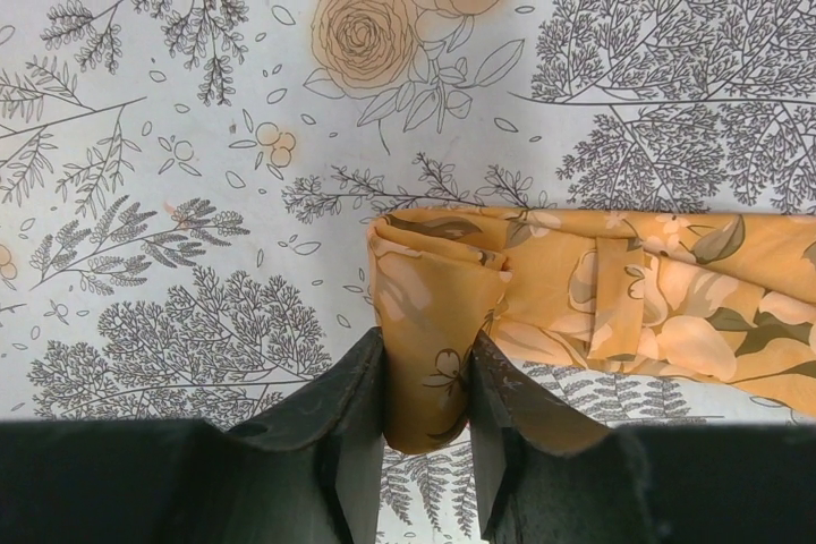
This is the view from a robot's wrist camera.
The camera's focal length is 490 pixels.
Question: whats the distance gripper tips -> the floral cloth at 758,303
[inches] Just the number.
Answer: 4.3

